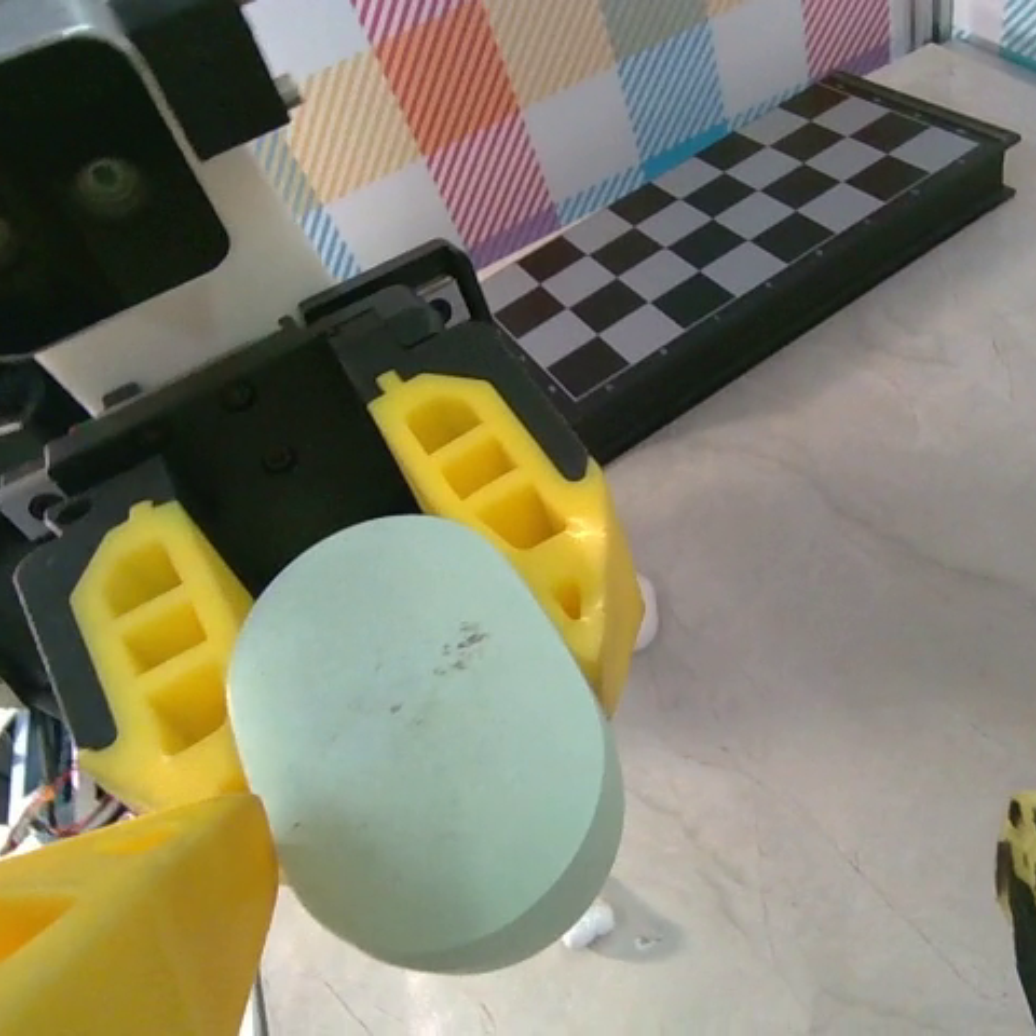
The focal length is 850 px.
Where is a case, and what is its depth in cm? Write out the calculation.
Position in the image: (417, 734)
Edge pixels: (347, 531), (505, 965)
Size in pixels = √((505 − 347)² + (965 − 531)²) = 462 px
Actual size ≈ 5.7 cm
Depth = focal length × actual size / size in pixels = 850 × 5.7 / 462 = 10.5 cm
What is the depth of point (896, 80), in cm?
71.1
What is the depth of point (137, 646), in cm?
12.1
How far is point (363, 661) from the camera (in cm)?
10.3
